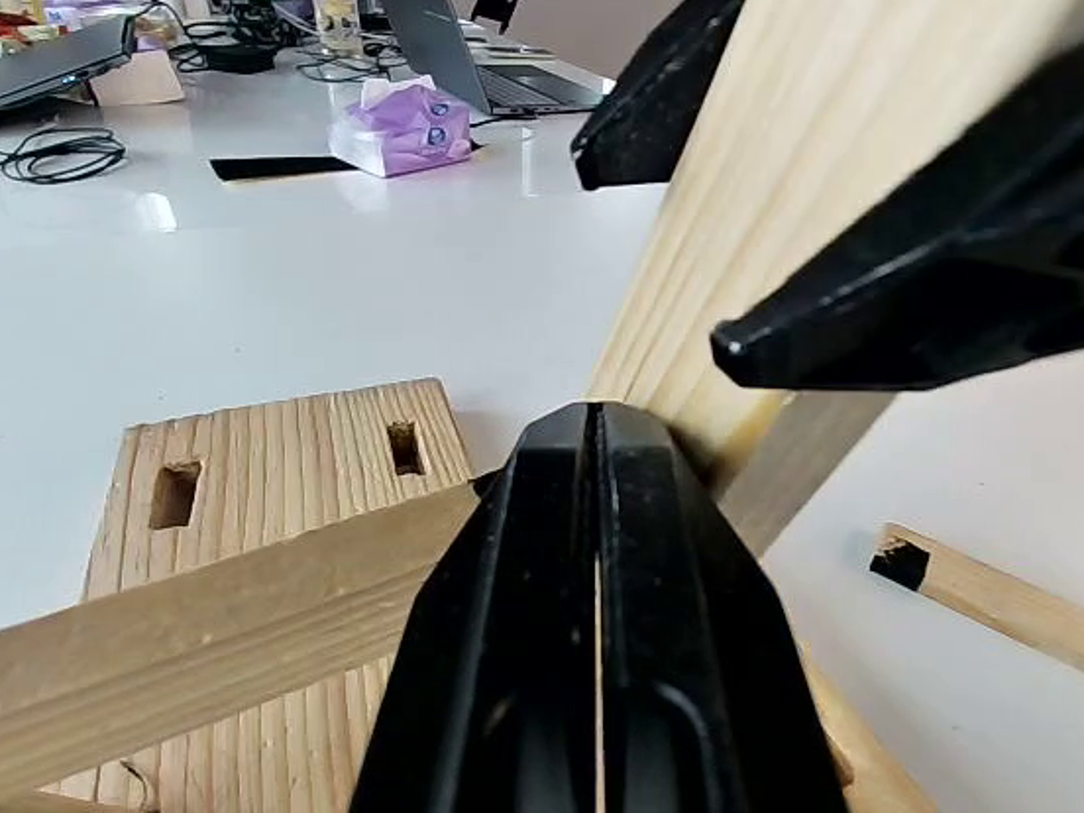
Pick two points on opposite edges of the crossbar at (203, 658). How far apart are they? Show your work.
Real size: about 2.6 cm
Edges: (177, 577), (222, 717)
Size in pixels = sqrt((222 - 177)^2 + (717 - 577)^2) = 147 px
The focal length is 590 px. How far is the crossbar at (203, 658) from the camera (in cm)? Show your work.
Depth = focal length * real size / size in pixels = 590 * 2.6 / 147 = 10.4 cm
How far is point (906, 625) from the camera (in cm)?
22.5
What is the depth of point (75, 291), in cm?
38.5
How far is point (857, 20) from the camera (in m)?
0.068
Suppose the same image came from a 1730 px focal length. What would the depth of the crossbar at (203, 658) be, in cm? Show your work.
Depth = focal length * real size / size in pixels = 1730 * 2.6 / 147 = 30.6 cm
